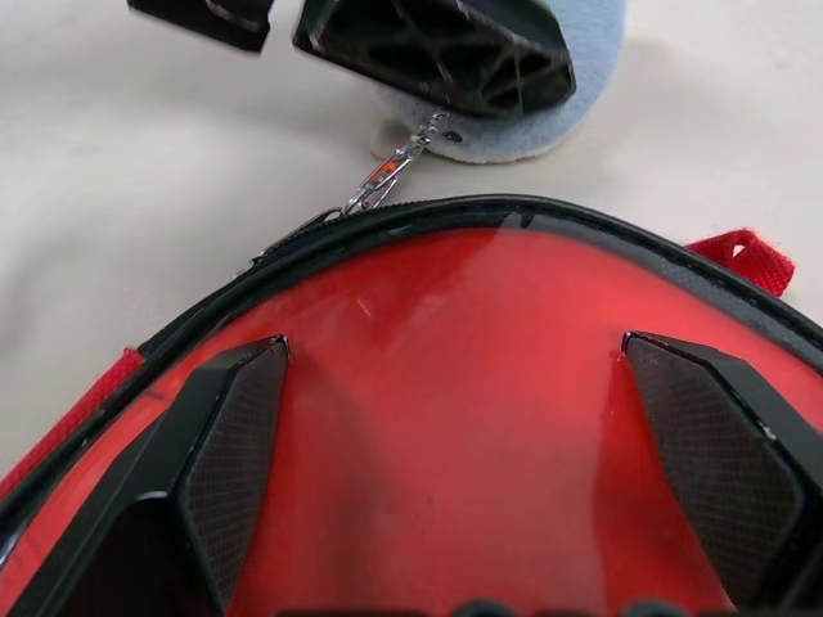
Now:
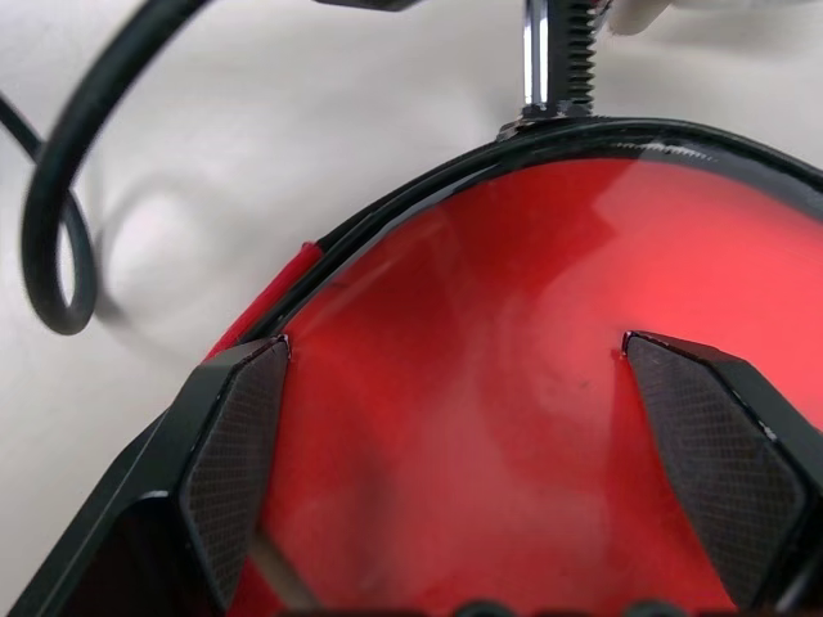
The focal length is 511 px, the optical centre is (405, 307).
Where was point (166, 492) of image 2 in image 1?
on the gripper
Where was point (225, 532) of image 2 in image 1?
on the gripper
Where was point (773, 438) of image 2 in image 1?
on the gripper
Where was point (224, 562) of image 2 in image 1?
on the gripper
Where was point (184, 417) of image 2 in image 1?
on the gripper
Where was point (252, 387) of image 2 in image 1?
on the gripper
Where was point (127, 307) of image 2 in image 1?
out of view
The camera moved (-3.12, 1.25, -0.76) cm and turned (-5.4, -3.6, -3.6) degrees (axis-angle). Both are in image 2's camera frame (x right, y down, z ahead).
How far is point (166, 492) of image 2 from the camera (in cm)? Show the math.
Match in image 1: it moves with the camera, so can't triangulate
Depth by eye ≈ 5.7 cm
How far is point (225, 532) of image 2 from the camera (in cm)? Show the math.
Match in image 1: it moves with the camera, so can't triangulate
Depth by eye ≈ 6.8 cm
